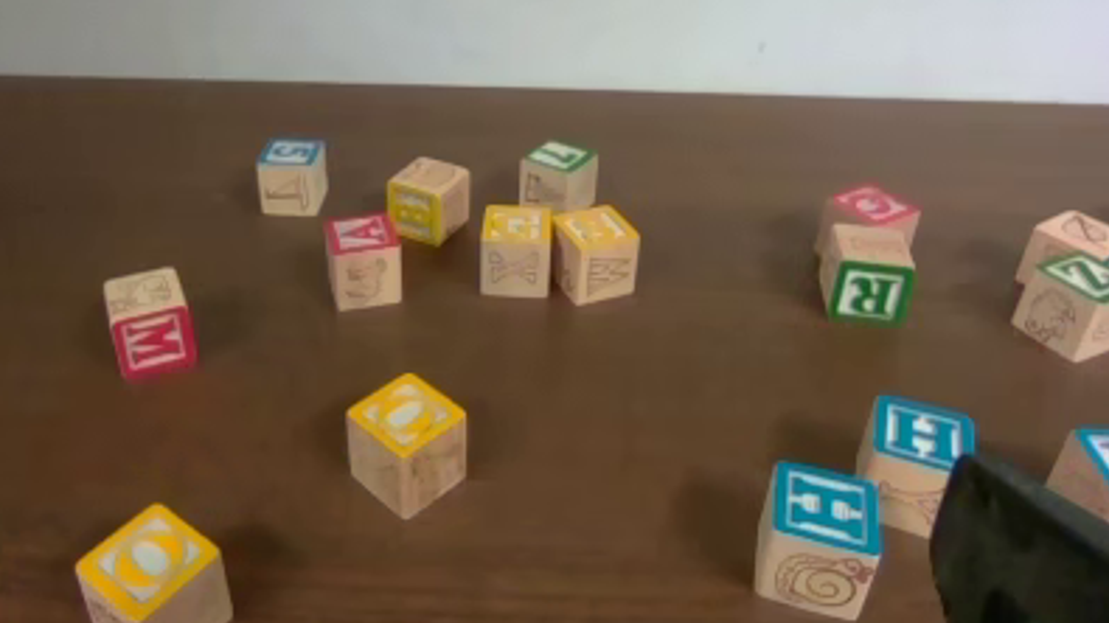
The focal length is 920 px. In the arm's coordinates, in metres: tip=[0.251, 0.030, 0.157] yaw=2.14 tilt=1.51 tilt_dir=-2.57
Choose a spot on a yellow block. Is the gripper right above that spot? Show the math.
Yellow block: pixel (153, 590)
Spot straight below the gripper: below the image
Gap right in the image: about -0.078 m
Gap up in the image: about 0.100 m
Image right, in the arm's axes = (cos(yaw), sin(yaw)) = (cos(2.14), sin(2.14)) = (-0.539, 0.842)
Image up, in the arm's axes = (-sin(yaw), cos(yaw)) = (-0.842, -0.539)
Move = gap right * image right + gap up * image up = -0.078 * (-0.539, 0.842) + 0.100 * (-0.842, -0.539) = (-0.042, -0.120) m
Goal = tip + move = (0.251, 0.030) + (-0.042, -0.120) = (0.209, -0.090) m
Length of the move = sqrt((-0.042)^2 + (-0.120)^2) = 0.127 m
Lined up (within 0.02 m)? 0.127 >= 0.02, so no
